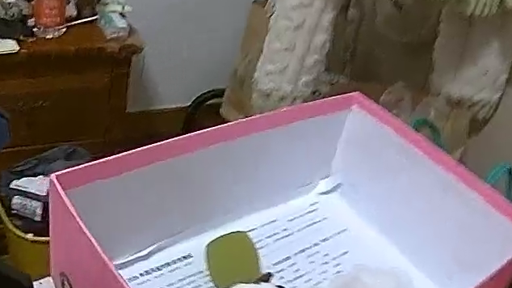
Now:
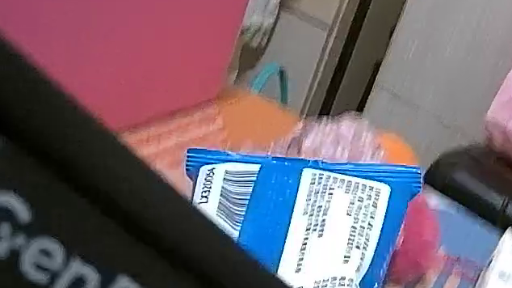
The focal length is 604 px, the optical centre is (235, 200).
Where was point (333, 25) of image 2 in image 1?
out of view
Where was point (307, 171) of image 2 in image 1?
out of view
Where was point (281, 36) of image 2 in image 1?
[505, 111]
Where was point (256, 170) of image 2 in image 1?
out of view
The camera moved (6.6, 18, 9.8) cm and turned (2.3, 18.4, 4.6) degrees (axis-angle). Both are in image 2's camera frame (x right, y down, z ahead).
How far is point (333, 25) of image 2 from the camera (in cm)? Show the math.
Match in image 1: out of view, so can't triangulate
Depth ~ 120.9 cm
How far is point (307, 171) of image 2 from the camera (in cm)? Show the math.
Match in image 1: out of view, so can't triangulate
Depth ~ 16.1 cm
